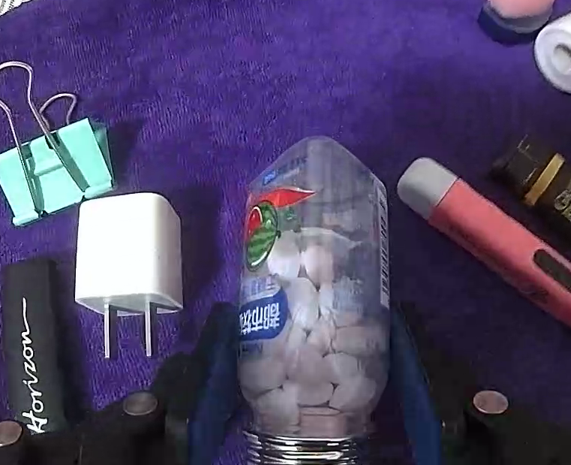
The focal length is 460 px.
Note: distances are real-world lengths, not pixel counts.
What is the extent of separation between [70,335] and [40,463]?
67 millimetres

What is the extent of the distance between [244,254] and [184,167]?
5.2 cm

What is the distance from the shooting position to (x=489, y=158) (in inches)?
5.84

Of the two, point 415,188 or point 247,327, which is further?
point 415,188

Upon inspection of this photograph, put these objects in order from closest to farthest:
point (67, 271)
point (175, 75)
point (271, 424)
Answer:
point (271, 424) < point (67, 271) < point (175, 75)

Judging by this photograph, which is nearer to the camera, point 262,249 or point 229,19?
point 262,249

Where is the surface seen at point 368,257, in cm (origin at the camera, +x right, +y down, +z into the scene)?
(1.9, 0.6, 10.6)

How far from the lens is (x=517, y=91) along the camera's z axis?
158 millimetres

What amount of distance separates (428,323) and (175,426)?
0.271 feet

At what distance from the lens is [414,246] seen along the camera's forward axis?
0.139 m

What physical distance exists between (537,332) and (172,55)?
0.167 metres

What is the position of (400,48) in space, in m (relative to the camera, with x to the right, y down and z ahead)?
(0.045, -0.073, 0.168)

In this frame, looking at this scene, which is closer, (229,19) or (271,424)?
(271,424)

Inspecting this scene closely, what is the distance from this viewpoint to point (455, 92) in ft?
0.523

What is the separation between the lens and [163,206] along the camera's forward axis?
4.90 inches

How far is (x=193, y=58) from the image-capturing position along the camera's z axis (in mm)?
171

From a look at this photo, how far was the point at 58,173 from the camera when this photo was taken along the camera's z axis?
14.3cm

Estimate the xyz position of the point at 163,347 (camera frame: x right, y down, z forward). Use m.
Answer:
(-0.037, 0.035, 0.132)

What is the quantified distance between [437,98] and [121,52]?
0.126 metres

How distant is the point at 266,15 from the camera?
0.176 meters

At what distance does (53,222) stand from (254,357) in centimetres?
9.2

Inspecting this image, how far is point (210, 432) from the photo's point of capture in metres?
0.084

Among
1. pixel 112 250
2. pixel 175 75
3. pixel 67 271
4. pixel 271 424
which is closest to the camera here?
pixel 271 424
